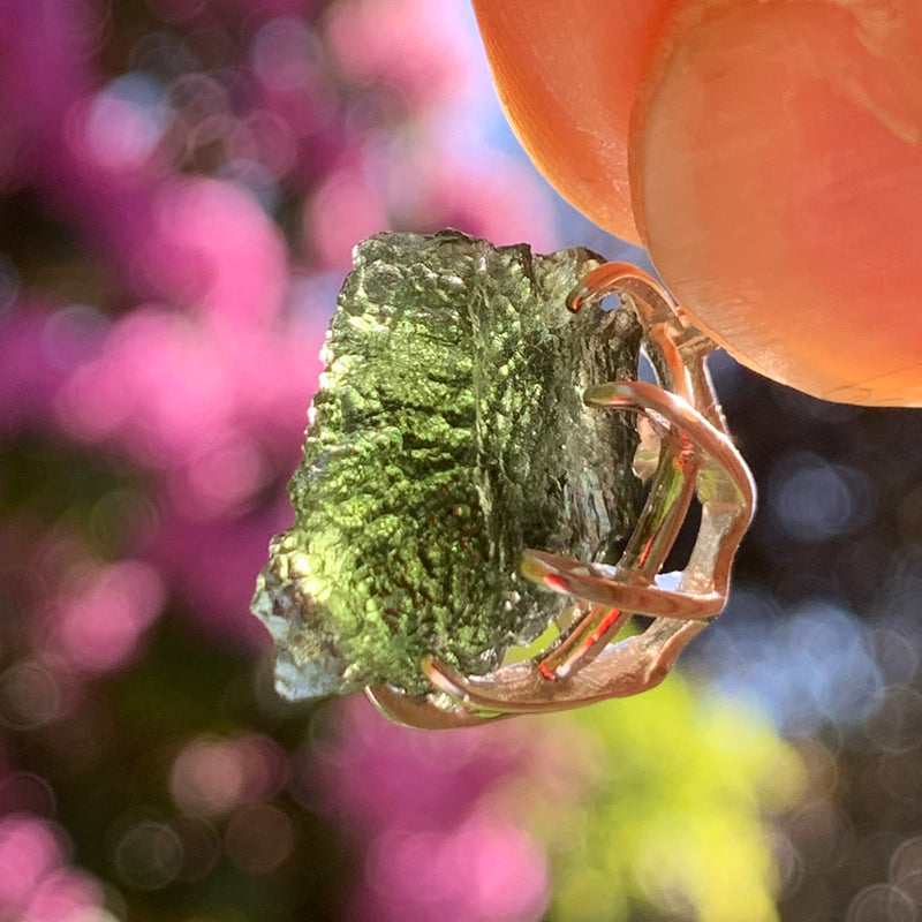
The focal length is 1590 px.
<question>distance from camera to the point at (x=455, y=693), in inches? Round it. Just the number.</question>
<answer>2</answer>
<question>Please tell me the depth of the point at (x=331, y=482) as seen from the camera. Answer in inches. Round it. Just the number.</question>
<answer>2</answer>
